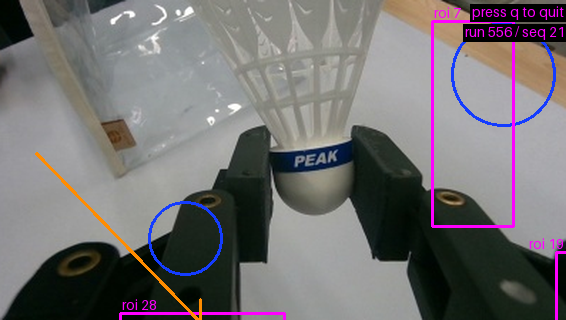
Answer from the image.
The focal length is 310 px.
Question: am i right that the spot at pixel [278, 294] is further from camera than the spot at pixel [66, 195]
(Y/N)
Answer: N

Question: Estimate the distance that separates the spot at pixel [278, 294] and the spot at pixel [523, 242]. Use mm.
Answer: I get 183 millimeters.

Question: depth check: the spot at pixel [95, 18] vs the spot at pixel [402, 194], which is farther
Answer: the spot at pixel [95, 18]

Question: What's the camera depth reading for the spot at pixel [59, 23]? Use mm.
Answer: It's 214 millimeters away.

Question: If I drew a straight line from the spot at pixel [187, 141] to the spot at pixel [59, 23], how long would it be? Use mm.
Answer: Straight line: 134 millimeters.

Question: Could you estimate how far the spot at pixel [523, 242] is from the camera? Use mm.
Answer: It's about 222 millimeters away.

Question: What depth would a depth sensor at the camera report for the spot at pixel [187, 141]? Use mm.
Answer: Around 307 millimeters.

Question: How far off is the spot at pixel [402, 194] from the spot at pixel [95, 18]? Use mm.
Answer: They're about 514 millimeters apart.

